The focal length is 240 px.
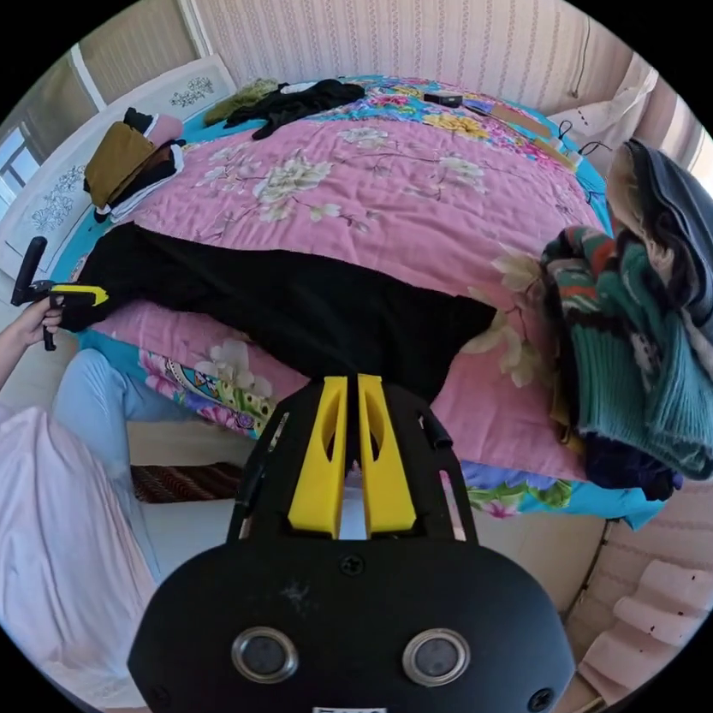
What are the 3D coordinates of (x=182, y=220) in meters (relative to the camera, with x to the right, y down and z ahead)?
(-0.414, -0.337, 0.441)

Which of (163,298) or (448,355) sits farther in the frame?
(163,298)

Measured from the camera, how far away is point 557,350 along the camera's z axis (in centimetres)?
26.0

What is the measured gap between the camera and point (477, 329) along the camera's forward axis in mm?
284

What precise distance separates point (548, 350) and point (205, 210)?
716mm

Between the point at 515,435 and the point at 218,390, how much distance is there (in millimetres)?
406

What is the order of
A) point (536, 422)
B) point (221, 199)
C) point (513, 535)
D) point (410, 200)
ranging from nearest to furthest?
point (536, 422) → point (410, 200) → point (221, 199) → point (513, 535)

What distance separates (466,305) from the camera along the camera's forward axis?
291 millimetres

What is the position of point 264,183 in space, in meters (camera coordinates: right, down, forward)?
(-0.211, -0.404, 0.457)

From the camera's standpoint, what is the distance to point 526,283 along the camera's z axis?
30.4 cm

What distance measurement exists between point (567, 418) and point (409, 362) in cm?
22.0

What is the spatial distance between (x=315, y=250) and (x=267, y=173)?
0.349 metres

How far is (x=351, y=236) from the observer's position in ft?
1.153

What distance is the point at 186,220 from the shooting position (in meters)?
0.439

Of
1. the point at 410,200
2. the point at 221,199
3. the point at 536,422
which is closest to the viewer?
the point at 536,422

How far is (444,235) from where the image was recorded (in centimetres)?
34.2

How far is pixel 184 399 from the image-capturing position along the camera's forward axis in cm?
36.4

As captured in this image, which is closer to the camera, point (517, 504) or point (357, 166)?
point (517, 504)

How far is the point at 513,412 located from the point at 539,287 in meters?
0.202

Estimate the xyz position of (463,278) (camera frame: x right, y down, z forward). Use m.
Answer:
(0.151, -0.112, 0.314)

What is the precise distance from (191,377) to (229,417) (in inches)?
3.50

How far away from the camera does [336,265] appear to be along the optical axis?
0.321 meters

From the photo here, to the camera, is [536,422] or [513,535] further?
[513,535]
